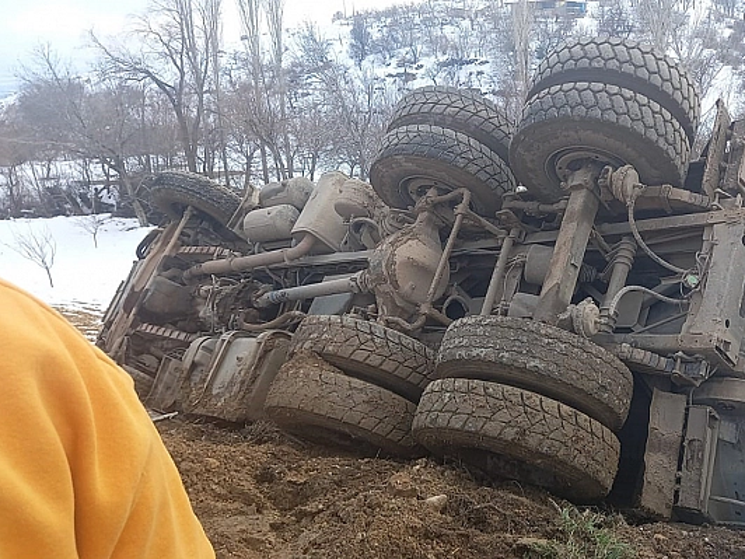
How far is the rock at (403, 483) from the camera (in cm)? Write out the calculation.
Opposite edges: (388, 487), (416, 488)
True size ≈ 10.5 cm
Size in pixels = √((416 − 388)² + (488 − 487)²) = 28 px
Focal length ≈ 820 px
Depth = focal length × true size ÷ size in pixels = 820 × 10.5 ÷ 28 = 307.5 cm
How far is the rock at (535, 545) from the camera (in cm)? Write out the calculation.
Opposite edges: (513, 545), (552, 548)
True size ≈ 12.5 cm
Size in pixels = √((552 − 513)² + (548 − 545)²) = 39 px
Depth = focal length × true size ÷ size in pixels = 820 × 12.5 ÷ 39 = 262.8 cm
